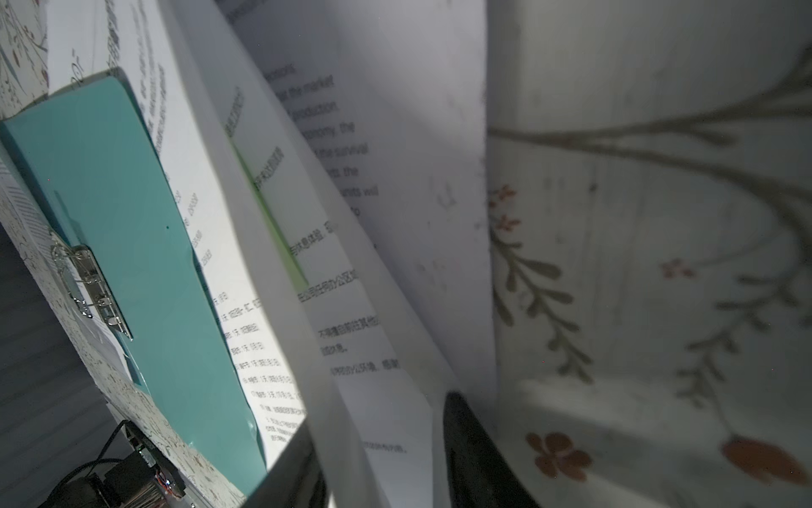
Q1. Swinging the camera left or right: which one points it more at the metal clip @ 111,309?
A. left
B. right
A1. A.

Q2. Would a gripper nudging the teal folder @ 77,143 straight to the image's vertical midline push it left or right?
A. left
B. right
A2. B.

Q3. In the camera image, if the gripper moves a little to the right, is it moving away from or toward the teal folder @ 77,143?
A. away from
B. toward
A3. A.

Q4. Does the metal clip @ 111,309 fall short of being as close to the camera as the teal folder @ 77,143?
A. no
B. yes
A4. B.

